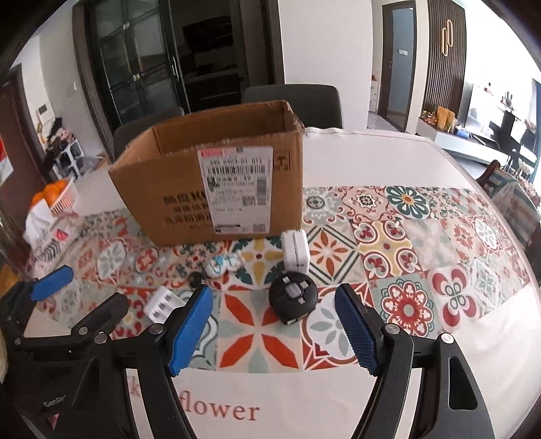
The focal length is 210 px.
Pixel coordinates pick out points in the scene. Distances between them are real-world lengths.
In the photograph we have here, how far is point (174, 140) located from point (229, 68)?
10.361 feet

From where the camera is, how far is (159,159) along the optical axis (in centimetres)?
18.6

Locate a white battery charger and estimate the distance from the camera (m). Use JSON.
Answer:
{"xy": [163, 303], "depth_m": 0.228}

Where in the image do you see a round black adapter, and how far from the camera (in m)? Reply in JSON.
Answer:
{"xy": [292, 297], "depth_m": 0.208}

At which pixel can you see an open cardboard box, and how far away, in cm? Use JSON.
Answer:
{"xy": [216, 189], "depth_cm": 22.3}

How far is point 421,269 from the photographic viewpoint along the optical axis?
0.24 meters

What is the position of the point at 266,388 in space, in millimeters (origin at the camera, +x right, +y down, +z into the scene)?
(-7, 158, 168)

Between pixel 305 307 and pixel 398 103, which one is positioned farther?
pixel 398 103

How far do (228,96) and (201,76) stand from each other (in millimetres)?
574

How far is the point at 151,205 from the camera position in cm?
23.2

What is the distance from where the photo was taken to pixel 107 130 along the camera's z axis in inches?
47.56

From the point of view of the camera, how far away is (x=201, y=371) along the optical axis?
18.1cm

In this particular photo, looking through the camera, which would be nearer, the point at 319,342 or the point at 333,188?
the point at 319,342

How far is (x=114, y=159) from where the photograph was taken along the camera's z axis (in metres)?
1.39

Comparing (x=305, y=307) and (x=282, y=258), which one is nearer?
(x=305, y=307)

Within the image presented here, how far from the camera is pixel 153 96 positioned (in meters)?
1.16

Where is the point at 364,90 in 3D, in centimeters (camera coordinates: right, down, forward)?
(62.8, -98.6, 109.4)

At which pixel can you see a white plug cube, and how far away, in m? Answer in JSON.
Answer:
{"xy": [295, 252], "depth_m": 0.225}

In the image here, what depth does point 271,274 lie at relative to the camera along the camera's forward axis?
0.26m

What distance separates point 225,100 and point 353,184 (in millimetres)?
3201

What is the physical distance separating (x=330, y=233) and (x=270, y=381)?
0.21 m
